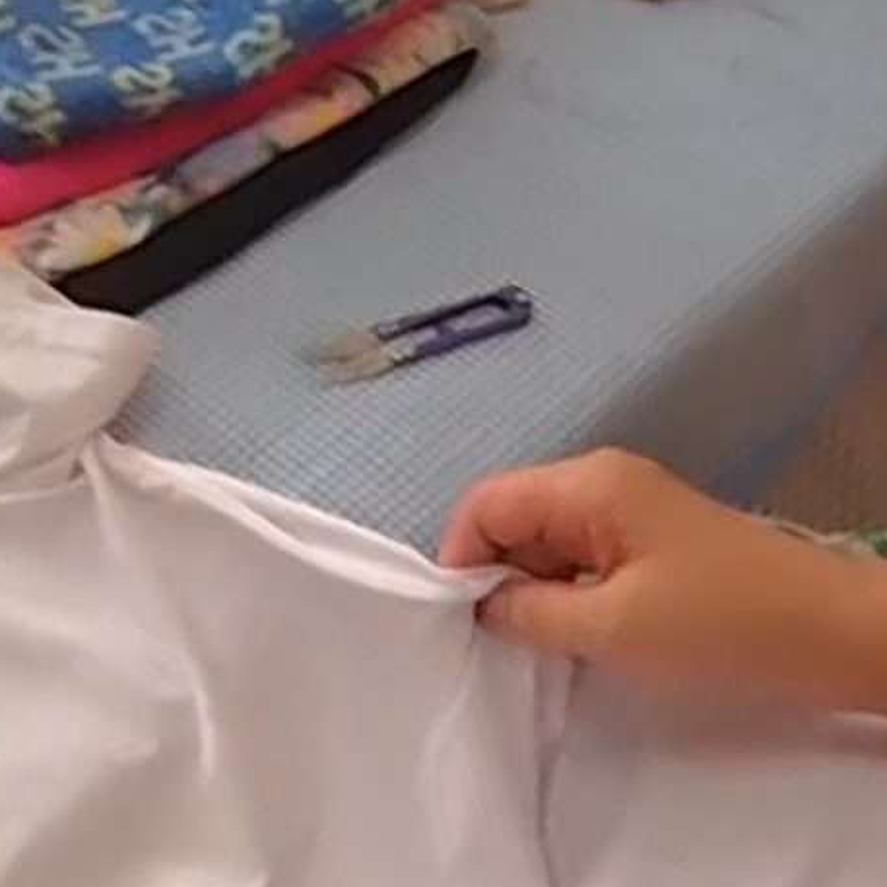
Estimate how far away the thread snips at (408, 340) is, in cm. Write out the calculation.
Edge pixels: (317, 370), (533, 302)
Actual size ≈ 9.6 cm
Size in pixels = √((533 - 317)² + (370 - 302)²) = 226 px
Focal length ≈ 1440 px
Distance = focal length · actual size / size in pixels = 1440 · 9.6 / 226 = 61.2 cm
